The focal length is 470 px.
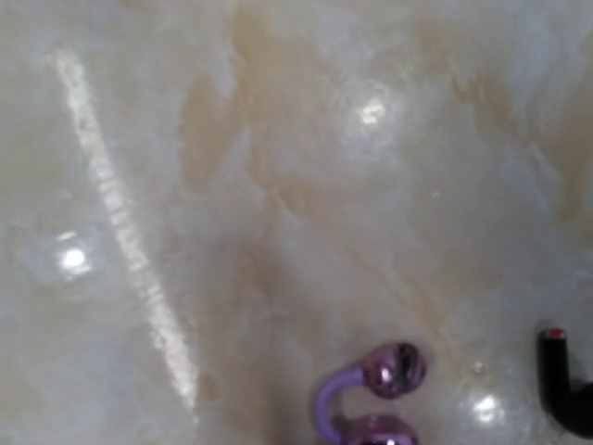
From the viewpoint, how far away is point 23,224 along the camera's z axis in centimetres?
11.7

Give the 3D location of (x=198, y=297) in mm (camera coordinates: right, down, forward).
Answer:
(-23, 19, 117)

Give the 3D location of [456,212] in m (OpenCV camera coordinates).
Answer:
(0.041, -0.003, 0.116)

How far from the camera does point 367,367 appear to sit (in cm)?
11.4

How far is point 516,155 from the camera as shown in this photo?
115mm

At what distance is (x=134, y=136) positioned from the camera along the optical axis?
116 mm

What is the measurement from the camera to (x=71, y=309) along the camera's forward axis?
11.7 cm

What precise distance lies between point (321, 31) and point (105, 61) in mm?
57

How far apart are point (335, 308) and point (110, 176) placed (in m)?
0.066

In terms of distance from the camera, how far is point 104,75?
0.116 meters

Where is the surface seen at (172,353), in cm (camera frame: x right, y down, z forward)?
(-3.1, 3.3, 11.7)

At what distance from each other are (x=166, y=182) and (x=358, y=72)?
0.055 meters

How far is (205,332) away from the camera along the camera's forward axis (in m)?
0.117

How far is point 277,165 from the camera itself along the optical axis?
116 mm

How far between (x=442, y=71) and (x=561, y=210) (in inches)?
1.90

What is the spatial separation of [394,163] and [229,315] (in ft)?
0.183

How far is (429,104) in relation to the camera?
0.115m

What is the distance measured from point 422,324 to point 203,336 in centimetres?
5.6
